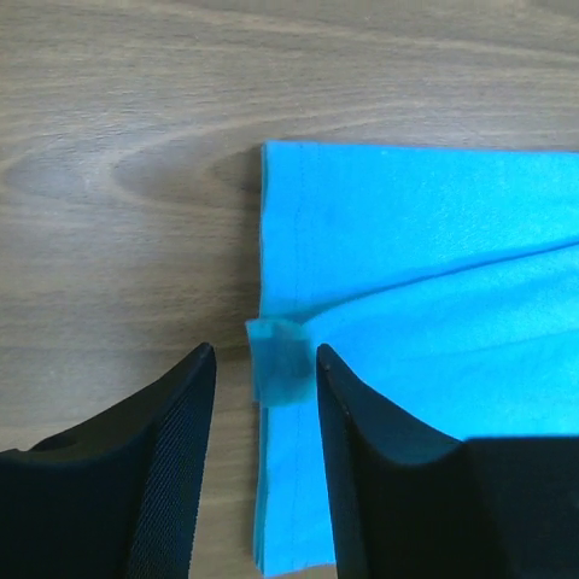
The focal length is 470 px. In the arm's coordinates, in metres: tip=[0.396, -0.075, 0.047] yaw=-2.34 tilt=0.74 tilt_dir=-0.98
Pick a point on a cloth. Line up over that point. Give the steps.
Cloth: pixel (487, 286)
Where the gripper would land: (258, 345)
Offset right in the image ≈ 0.094 m
Offset up in the image ≈ 0.017 m
Image right, in the arm's axes = (cos(yaw), sin(yaw)) = (cos(-2.34), sin(-2.34)) = (-0.696, -0.718)
Image up, in the arm's axes = (-sin(yaw), cos(yaw)) = (0.718, -0.696)
Move = offset right × image right + offset up × image up = 0.094 × (-0.696, -0.718) + 0.017 × (0.718, -0.696) = (-0.053, -0.079) m
New position = tip + move = (0.396, -0.075) + (-0.053, -0.079) = (0.343, -0.154) m
Distance to move = √((-0.053)² + (-0.079)²) = 0.095 m
Lined up before the move (within 0.02 m)? 0.095 ≥ 0.02, so no
